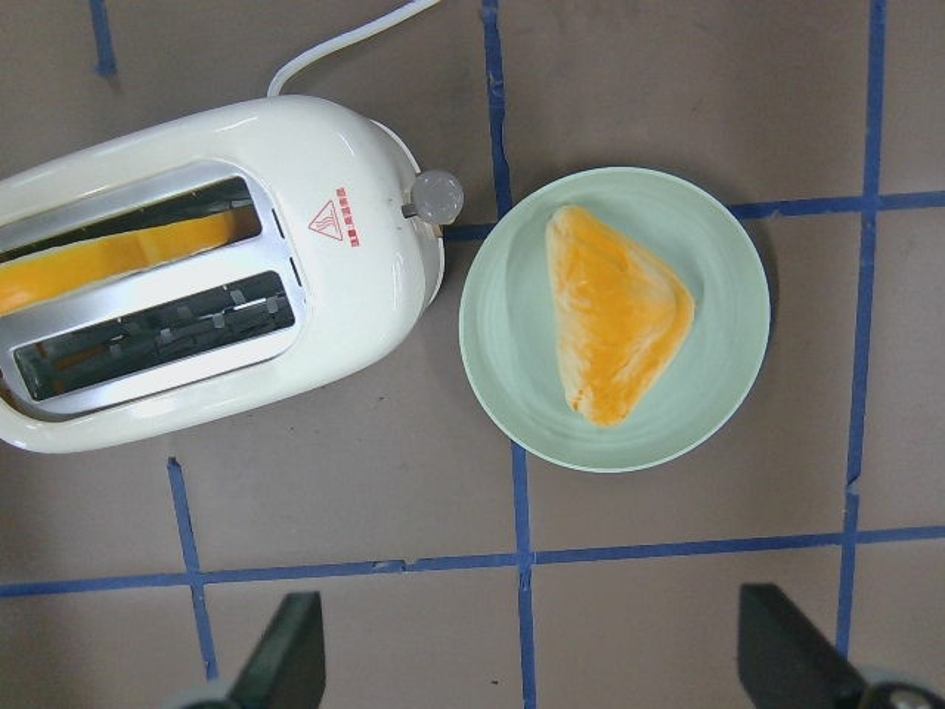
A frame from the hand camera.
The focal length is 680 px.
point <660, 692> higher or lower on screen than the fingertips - lower
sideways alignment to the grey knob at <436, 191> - left: 0.030 meters
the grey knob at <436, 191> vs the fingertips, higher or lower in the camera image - higher
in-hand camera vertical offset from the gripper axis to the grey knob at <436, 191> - up: 0.119 meters
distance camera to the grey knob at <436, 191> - 0.311 meters
